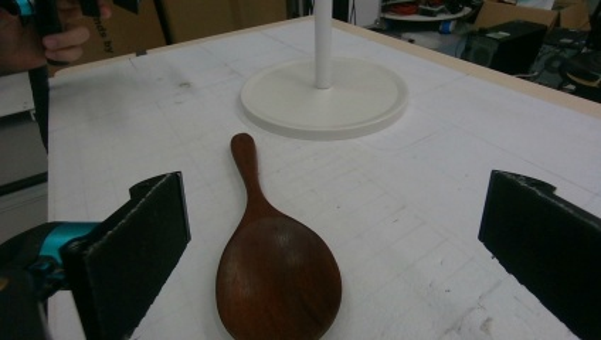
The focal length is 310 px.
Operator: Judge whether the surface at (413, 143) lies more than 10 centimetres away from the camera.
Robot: yes
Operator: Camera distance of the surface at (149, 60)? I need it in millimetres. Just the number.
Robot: 527
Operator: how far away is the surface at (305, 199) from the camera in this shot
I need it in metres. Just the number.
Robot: 0.244
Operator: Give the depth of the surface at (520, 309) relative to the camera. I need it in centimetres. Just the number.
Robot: 16.5
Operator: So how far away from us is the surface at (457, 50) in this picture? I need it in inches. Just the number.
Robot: 84.0
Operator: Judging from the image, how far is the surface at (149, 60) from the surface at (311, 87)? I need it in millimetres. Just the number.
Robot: 320
